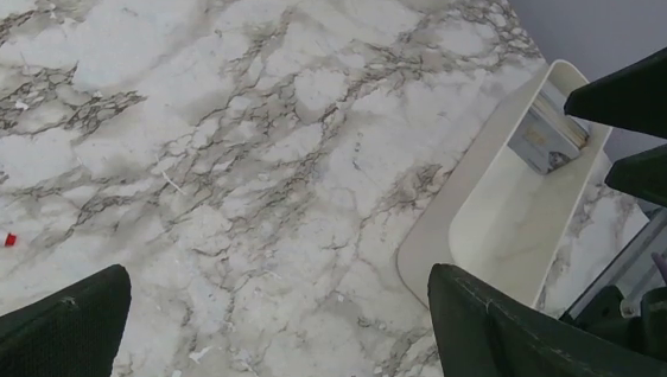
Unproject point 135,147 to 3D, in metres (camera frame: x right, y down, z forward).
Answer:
(-0.155, -0.032, 0.396)

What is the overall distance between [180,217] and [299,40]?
23.1 centimetres

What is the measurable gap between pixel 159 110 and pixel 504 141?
12.42 inches

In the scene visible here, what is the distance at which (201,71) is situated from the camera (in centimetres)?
45.1

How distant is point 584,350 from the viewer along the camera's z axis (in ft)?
0.277

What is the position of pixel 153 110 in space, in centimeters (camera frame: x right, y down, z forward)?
(-14.7, -6.3, 41.4)

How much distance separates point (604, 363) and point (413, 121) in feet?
1.627

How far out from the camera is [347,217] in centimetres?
47.1

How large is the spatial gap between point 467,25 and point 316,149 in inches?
12.65

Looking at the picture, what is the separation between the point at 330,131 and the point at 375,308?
0.173 meters

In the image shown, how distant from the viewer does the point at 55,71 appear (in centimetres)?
38.5

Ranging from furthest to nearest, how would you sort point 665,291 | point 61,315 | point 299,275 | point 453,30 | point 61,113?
point 453,30, point 665,291, point 299,275, point 61,113, point 61,315

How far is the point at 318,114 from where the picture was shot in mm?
500

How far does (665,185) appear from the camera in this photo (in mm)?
225

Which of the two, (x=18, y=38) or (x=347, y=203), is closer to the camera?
(x=18, y=38)

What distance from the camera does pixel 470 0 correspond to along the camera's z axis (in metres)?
0.702

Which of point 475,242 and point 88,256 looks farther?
point 475,242

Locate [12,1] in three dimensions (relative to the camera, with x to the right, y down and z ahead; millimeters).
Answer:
(-249, -145, 389)

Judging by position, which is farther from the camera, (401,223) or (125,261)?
(401,223)

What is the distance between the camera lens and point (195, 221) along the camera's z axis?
397 millimetres

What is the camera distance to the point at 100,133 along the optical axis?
1.263 feet

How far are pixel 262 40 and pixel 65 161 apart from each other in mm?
222

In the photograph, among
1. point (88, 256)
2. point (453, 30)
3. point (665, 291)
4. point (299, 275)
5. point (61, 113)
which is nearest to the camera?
point (88, 256)
